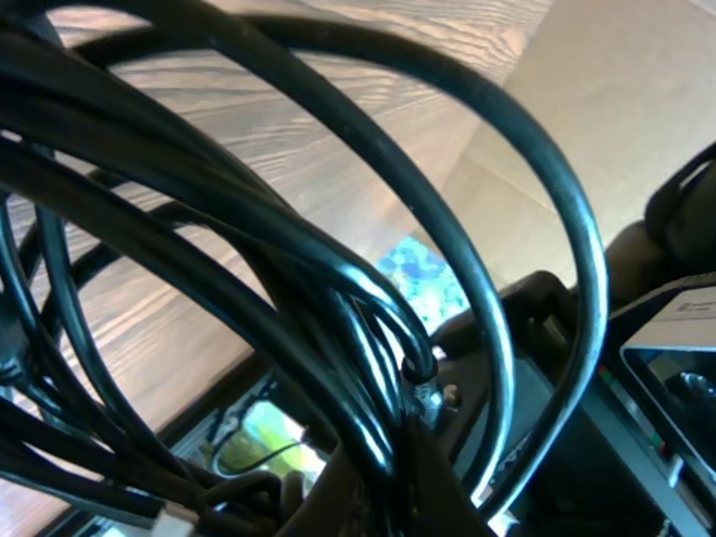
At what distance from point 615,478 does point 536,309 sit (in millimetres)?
52

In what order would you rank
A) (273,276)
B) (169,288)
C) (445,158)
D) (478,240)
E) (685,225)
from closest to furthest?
(273,276)
(685,225)
(169,288)
(445,158)
(478,240)

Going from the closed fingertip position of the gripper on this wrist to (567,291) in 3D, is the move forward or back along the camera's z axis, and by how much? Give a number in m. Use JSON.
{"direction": "forward", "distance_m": 0.047}

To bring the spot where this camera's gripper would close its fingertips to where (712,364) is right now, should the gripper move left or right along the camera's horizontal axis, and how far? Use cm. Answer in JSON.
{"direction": "right", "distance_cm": 6.5}

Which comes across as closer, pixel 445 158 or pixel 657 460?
pixel 657 460

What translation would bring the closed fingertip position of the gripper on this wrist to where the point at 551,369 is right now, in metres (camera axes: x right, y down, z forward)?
(0.049, -0.005, 0.042)

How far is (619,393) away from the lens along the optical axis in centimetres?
13.4

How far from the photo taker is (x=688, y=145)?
0.734 metres

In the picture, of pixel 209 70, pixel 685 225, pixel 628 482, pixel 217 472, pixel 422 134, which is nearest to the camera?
pixel 628 482

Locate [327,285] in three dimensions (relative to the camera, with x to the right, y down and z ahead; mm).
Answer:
(-5, 3, 76)

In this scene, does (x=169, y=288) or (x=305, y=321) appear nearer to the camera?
(x=305, y=321)

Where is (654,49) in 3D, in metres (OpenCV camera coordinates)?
(0.457, -0.338, 0.709)

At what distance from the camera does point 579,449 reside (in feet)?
0.447

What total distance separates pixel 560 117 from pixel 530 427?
2.657ft

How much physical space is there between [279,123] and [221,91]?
0.202 feet

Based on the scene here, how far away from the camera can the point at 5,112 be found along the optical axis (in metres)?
0.065

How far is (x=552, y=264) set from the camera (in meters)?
0.926

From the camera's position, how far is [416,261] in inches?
42.48

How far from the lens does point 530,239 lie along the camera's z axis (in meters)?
0.928

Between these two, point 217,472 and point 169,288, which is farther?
point 217,472

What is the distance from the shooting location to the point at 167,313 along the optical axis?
12.12 inches

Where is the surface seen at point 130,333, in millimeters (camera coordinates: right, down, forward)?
(-128, 37, 284)

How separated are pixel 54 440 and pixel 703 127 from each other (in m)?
0.897

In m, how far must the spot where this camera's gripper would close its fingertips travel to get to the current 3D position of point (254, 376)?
0.432

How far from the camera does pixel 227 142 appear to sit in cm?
24.6

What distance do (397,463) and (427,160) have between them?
24.83 inches
